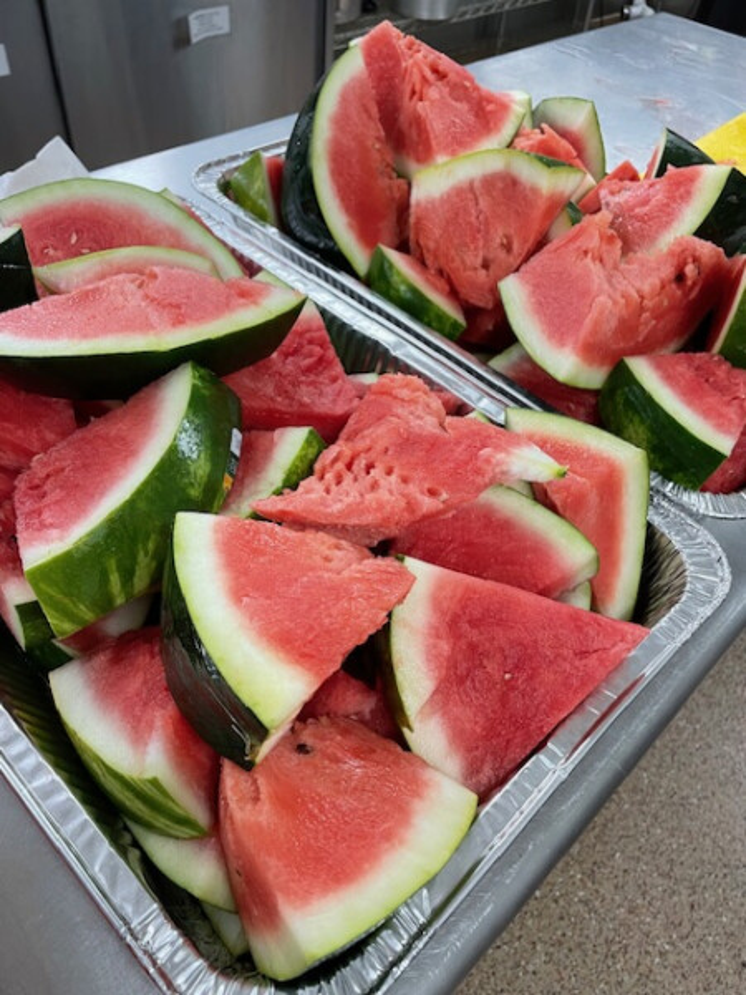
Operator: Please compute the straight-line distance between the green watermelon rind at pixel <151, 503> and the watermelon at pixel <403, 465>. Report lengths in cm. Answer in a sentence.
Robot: I'd say 13.6 centimeters.
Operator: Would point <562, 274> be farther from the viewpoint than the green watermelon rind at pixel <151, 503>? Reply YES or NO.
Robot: YES
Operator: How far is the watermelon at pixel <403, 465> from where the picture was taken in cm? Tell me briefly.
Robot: Estimated at 59.4 centimeters.
